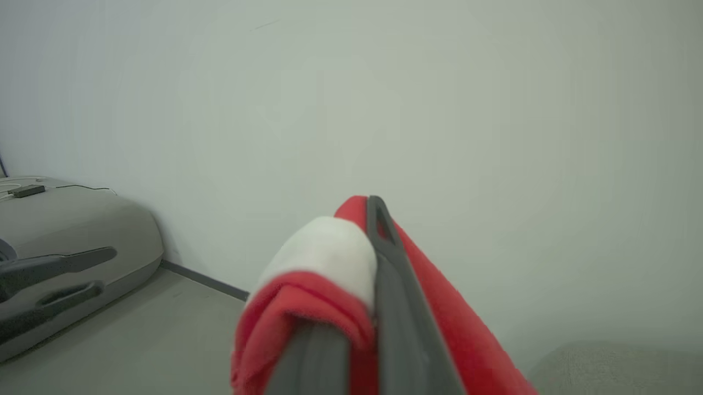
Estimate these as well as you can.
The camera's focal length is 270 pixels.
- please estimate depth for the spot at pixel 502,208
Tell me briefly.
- 46.3 centimetres.
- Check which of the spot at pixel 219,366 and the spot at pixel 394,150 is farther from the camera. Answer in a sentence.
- I'd go with the spot at pixel 219,366.
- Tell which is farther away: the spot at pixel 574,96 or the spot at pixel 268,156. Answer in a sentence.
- The spot at pixel 268,156 is deeper.
